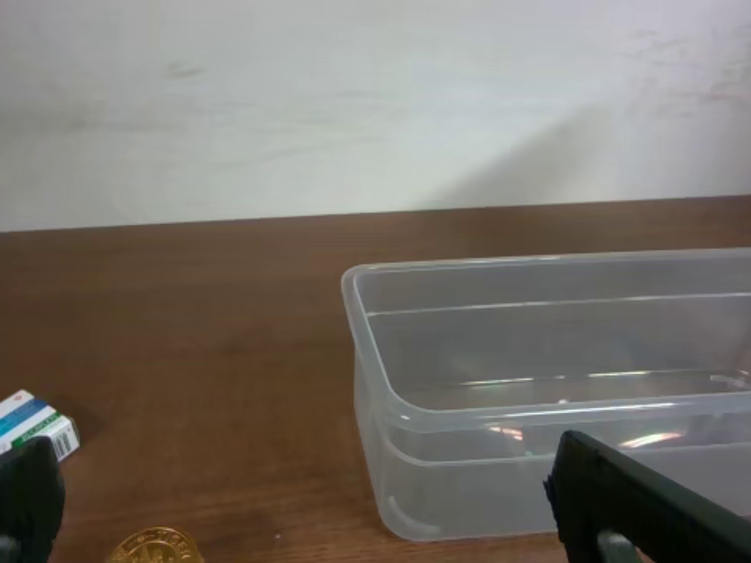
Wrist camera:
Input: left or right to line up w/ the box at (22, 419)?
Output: Should be left.
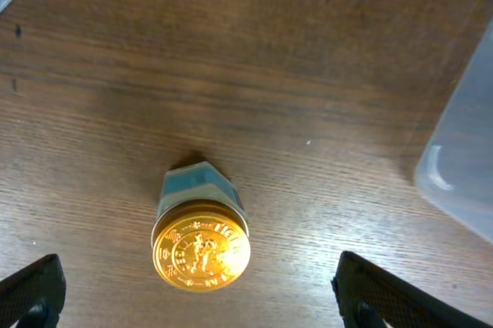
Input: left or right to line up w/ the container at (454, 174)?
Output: Should be right.
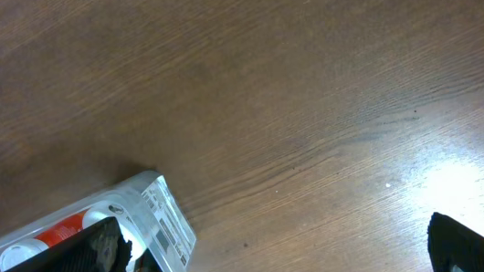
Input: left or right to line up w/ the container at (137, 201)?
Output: Should be left.
